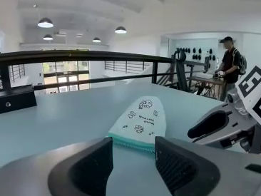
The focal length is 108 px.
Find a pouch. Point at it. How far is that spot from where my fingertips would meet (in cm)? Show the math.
Where the fingertips would meet: at (144, 134), depth: about 11.0 cm
Pouch: at (141, 120), depth: about 28.0 cm
Ahead = object depth - fingertip depth = 28.0 - 11.0 = 17.0 cm
Right of the fingertips: about 0.4 cm
Down from the fingertips: about 4.0 cm
Total distance = sqrt(ahead^2 + right^2 + down^2) = sqrt(17.0^2 + 0.4^2 + 4.0^2) = 17.5 cm
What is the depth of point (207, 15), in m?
3.175
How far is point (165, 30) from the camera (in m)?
4.517
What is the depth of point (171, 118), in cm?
38.9
